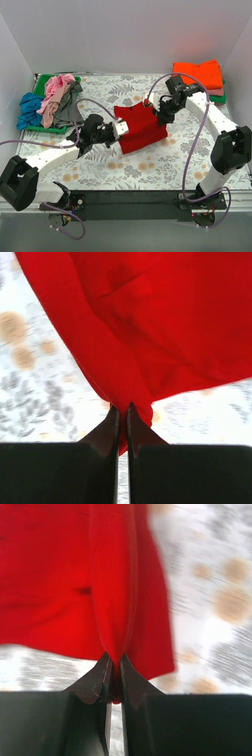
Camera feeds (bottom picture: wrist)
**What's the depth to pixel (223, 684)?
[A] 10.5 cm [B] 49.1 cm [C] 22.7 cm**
C

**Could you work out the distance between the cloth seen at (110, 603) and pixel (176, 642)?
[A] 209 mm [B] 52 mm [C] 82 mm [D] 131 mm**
D

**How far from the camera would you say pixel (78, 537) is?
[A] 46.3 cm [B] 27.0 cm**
B

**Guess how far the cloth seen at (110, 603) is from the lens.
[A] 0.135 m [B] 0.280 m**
A

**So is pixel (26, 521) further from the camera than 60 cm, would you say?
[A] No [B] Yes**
A

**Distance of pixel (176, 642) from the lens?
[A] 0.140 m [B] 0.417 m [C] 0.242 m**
C

